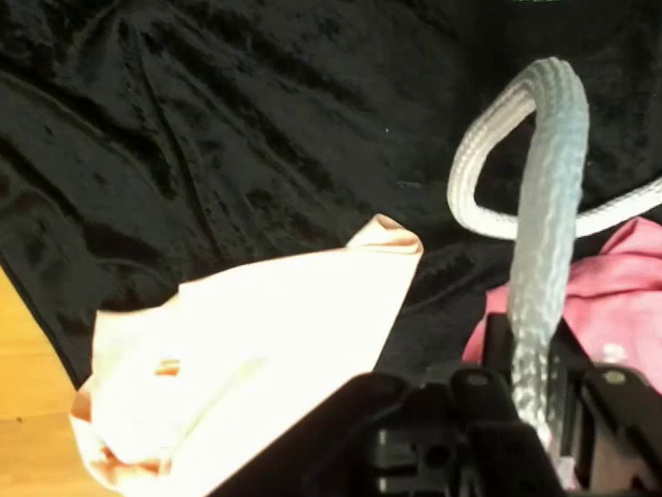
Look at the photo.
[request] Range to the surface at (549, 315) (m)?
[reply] 0.144 m.
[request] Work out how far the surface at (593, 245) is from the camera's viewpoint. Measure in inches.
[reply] Somewhere near 14.6 in.
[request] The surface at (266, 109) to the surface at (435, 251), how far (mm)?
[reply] It's about 131 mm.
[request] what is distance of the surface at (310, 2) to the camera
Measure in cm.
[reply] Looks like 32.6 cm.
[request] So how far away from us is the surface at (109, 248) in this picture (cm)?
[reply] Around 41.7 cm.
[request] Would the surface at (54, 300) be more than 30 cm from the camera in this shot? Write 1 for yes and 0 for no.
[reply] 1
